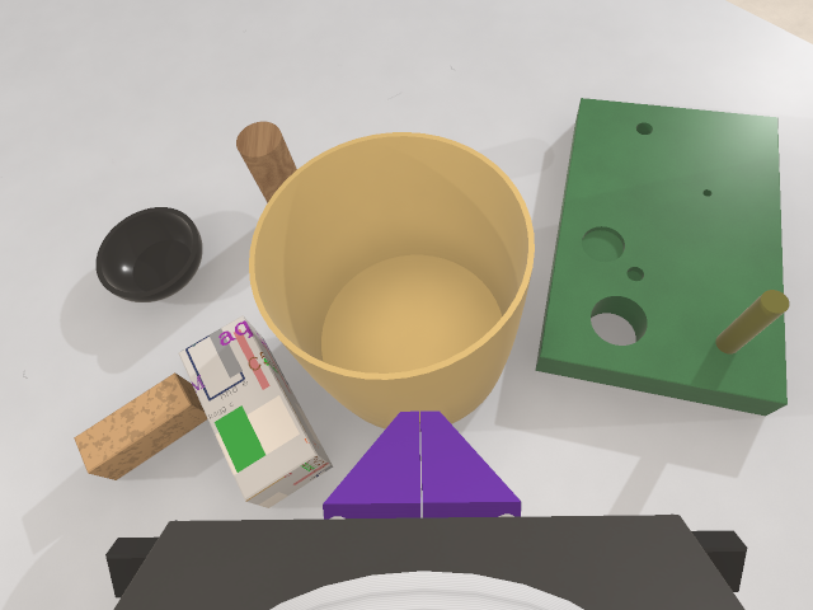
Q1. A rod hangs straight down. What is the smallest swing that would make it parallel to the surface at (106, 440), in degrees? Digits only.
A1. 90

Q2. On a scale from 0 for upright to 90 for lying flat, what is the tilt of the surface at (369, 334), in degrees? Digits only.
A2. 90

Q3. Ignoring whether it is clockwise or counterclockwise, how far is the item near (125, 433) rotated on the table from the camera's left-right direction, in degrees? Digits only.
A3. 35

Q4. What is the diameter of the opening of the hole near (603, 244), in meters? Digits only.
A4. 0.024

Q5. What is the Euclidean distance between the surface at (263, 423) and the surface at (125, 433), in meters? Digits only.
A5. 0.079

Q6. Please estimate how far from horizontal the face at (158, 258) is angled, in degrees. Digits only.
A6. 0

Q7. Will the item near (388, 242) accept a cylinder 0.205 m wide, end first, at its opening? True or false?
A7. false

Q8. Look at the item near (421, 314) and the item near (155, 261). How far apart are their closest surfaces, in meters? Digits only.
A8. 0.087

